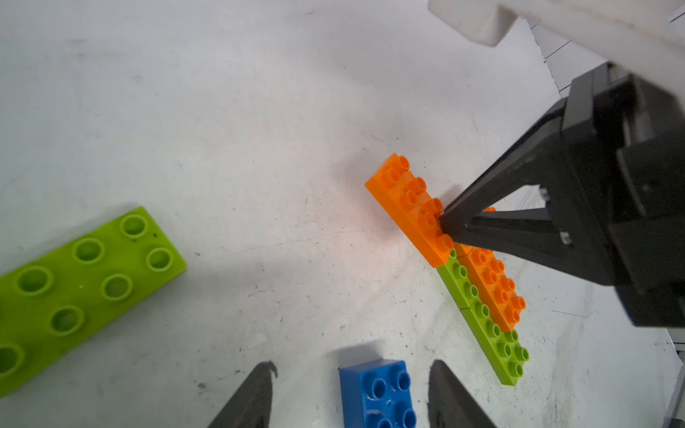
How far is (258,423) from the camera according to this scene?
81mm

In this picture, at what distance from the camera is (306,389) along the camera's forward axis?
5.52 inches

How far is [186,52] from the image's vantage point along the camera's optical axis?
15.9 centimetres

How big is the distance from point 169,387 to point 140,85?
0.435 feet

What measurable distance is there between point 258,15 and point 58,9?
109 mm

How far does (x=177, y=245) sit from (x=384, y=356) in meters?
0.127

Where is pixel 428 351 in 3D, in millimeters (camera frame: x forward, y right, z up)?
(189, 56, -85)

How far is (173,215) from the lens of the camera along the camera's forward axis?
0.130m

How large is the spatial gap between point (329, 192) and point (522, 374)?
19.0 cm

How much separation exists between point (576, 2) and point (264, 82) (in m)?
0.156

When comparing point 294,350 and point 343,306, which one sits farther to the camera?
point 343,306

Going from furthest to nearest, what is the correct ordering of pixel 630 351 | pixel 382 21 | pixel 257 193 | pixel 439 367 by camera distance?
pixel 630 351, pixel 382 21, pixel 257 193, pixel 439 367

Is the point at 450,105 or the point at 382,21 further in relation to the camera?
the point at 450,105

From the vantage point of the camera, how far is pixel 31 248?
0.334ft

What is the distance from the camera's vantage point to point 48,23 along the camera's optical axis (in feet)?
0.412

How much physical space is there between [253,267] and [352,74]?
0.560 ft

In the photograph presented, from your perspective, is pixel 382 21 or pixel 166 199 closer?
pixel 166 199

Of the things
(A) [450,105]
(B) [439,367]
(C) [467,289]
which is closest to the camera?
(B) [439,367]

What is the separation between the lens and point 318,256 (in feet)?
0.542

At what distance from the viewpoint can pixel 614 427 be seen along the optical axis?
0.957ft

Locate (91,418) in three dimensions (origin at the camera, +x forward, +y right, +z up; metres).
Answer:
(0.098, -0.088, -0.067)

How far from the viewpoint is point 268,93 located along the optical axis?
18.1cm

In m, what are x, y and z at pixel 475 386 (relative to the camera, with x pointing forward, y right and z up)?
(0.204, 0.094, -0.114)
